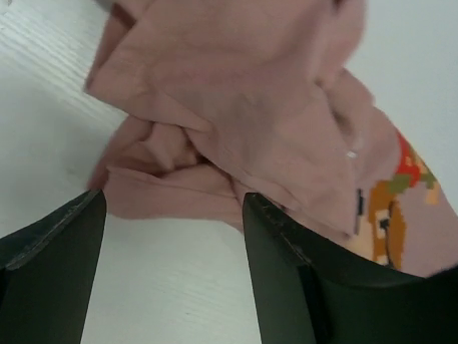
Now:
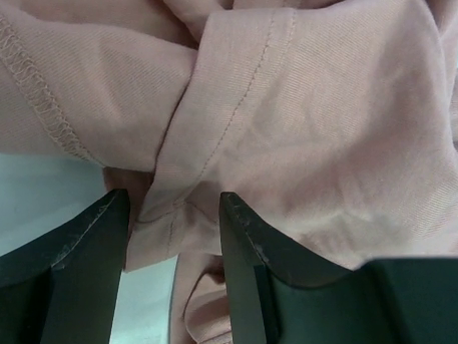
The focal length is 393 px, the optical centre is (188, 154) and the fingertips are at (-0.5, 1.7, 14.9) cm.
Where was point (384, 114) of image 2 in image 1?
[286, 51]
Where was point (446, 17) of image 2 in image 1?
[341, 12]
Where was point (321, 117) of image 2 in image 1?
[249, 36]
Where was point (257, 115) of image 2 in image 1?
[211, 13]
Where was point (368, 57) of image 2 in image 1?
[287, 13]
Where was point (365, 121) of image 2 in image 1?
[273, 53]
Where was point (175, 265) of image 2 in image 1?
[124, 119]
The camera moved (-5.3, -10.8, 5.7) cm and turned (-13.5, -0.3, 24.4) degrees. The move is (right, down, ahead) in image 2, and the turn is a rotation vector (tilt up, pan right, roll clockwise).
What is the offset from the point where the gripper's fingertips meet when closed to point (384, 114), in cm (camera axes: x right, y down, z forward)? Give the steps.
Match in image 1: (286, 51)
Lens distortion: small
With the camera's turn undone = (286, 51) rotated by (13.5, 0.3, -24.4) degrees = (221, -91)
Parallax in y = -91 - 114 = -205 px
Pixels from centre = -91 - 154 = -245 px
Depth = (focal length * move down - pixels from centre * move ahead) / parallax = (393 * (-10.8) - (-245) * 5.7) / (-205) = (-4244.4 - (-1396.5)) / (-205) = -2847.9 / (-205) = 13.9 cm
Right of the camera = (x - centre x) * depth / focal length = (384 - 188) * 13.9 / 393 = 6.9 cm
Down from the camera = (y - centre y) * depth / focal length = (114 - 154) * 13.9 / 393 = -1.4 cm
Offset = (right, down, depth) - fingertips = (6.9, -1.4, 13.9) - (-0.5, 1.7, 14.9) = (7.4, -3.1, -1.0) cm
Would the fingertips close on that exact spot? no
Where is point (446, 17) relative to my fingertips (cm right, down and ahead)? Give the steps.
Match in image 1: (341, 12)
Lens distortion: small
With the camera's turn undone = (341, 12) rotated by (13.5, 0.3, -24.4) degrees = (261, -165)
Parallax in x = 261 - 446 = -185 px
Pixels from centre = 261 - 188 = 73 px
Depth = (focal length * move right - pixels from centre * move ahead) / parallax = (393 * (-5.3) - 73 * 5.7) / (-185) = (-2082.9 - 416.1) / (-185) = -2499 / (-185) = 13.5 cm
Right of the camera: about 9.0 cm
Down from the camera: about -4.8 cm
Offset = (right, down, depth) - fingertips = (9.0, -4.8, 13.5) - (-0.5, 1.7, 14.9) = (9.5, -6.5, -1.4) cm
Would the fingertips close on that exact spot? no
